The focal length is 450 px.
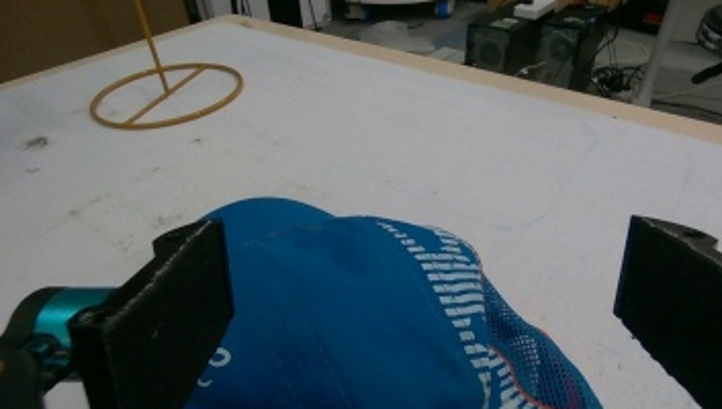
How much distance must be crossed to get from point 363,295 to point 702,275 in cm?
7.9

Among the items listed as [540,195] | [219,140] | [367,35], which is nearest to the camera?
[540,195]

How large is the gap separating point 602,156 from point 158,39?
0.612 metres

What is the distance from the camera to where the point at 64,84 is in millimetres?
541

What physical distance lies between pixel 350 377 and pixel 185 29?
0.720 meters

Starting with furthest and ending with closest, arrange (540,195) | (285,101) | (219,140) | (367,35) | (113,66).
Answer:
(367,35) → (113,66) → (285,101) → (219,140) → (540,195)

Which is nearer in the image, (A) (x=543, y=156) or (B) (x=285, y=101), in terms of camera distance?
(A) (x=543, y=156)

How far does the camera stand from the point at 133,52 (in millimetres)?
622

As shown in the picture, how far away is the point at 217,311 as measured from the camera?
87 millimetres

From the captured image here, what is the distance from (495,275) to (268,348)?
0.175 metres

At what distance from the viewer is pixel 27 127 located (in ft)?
1.497

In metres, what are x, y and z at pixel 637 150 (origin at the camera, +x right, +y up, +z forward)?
(0.223, 0.044, 0.351)

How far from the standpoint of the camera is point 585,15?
5.430 ft

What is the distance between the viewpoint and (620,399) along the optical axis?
19.1cm

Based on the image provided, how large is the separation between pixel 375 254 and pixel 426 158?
23.2 centimetres

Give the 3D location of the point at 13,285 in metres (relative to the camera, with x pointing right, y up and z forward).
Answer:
(-0.213, -0.050, 0.276)

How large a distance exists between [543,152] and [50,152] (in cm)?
43.3

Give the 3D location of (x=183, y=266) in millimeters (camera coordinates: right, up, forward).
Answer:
(-30, -11, 76)

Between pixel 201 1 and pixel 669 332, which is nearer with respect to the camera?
pixel 669 332

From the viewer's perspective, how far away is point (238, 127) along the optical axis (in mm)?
425

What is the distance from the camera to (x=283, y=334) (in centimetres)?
11.5

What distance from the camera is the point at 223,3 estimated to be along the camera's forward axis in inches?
79.53

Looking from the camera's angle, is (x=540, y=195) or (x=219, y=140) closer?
(x=540, y=195)
